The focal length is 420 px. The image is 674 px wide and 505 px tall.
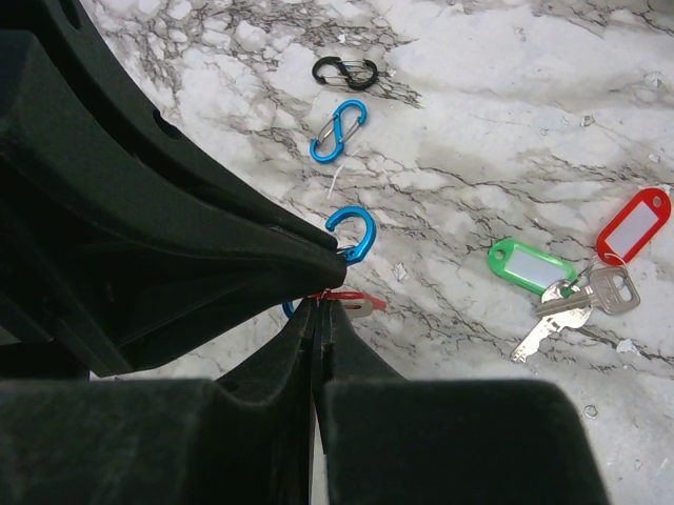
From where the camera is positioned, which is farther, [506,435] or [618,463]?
[618,463]

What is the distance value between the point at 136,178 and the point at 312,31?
0.971 ft

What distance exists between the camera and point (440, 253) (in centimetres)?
24.9

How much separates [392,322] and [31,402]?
0.725ft

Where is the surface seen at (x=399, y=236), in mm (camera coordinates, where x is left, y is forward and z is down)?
(-38, 259, -11)

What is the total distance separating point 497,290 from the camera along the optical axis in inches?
9.20

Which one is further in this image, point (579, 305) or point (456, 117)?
point (456, 117)

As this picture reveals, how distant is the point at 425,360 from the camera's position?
0.23m

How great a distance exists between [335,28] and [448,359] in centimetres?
26.0

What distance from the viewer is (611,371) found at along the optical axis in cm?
20.7

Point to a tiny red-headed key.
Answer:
(347, 301)

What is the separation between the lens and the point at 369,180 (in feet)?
0.91

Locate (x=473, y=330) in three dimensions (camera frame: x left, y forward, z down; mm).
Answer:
(-75, 231, 43)

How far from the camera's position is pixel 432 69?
287mm

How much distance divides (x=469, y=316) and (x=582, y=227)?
8.1 cm

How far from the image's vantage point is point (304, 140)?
0.982 ft

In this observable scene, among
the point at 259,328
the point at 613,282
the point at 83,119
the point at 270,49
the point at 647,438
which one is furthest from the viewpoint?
the point at 270,49

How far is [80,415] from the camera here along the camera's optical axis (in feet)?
0.10
